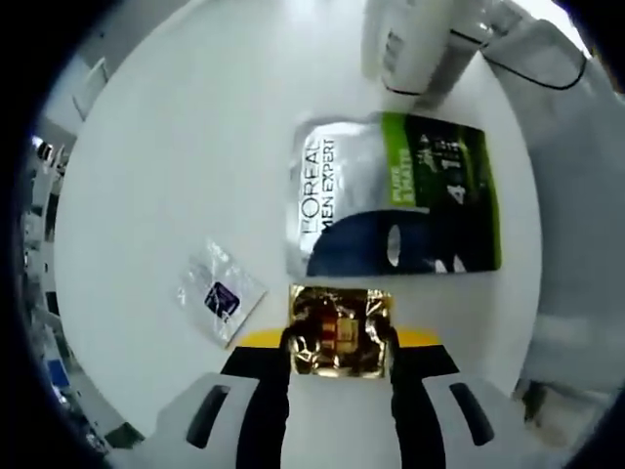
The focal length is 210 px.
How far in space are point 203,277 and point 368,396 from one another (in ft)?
0.487

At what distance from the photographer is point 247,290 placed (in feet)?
0.415

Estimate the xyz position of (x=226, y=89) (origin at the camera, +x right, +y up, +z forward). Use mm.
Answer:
(-103, 147, 142)

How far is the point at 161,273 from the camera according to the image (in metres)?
0.130

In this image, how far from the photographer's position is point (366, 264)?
0.405ft

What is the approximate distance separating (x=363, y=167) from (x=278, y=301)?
10.2 centimetres

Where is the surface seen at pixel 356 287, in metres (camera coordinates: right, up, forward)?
(0.015, -0.029, 0.124)

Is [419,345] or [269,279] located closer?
[419,345]

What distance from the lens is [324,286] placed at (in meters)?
0.124

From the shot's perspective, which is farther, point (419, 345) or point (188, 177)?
point (188, 177)

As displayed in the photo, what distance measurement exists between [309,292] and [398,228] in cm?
6.8

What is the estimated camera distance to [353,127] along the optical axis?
0.130 meters

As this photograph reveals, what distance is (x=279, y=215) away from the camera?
12.9cm

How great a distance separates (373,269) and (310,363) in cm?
7.5

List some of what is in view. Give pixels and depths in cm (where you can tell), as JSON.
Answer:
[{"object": "white table", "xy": [176, 147], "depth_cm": 13.9}, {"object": "gold foil sachet", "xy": [339, 318], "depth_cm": 12.0}, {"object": "small clear sachet", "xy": [220, 291]}]

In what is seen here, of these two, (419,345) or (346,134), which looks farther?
(346,134)

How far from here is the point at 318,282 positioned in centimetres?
12.5

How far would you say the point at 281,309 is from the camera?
125 millimetres
